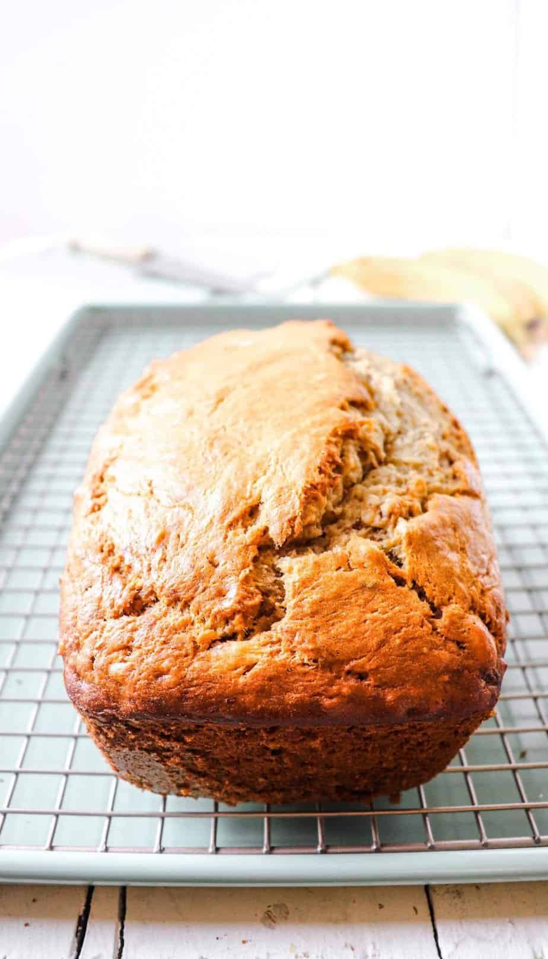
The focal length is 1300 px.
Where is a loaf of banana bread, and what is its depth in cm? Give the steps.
Location: (283, 574)
Edge pixels: (279, 328), (283, 800)
Size in pixels = √((283 − 279)² + (800 − 328)²) = 472 px
True size ≈ 13.8 cm
Depth = focal length × true size ÷ size in pixels = 1300 × 13.8 ÷ 472 = 38.0 cm
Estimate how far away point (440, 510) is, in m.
0.40
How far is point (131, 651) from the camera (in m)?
0.37
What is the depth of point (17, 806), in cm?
39.2
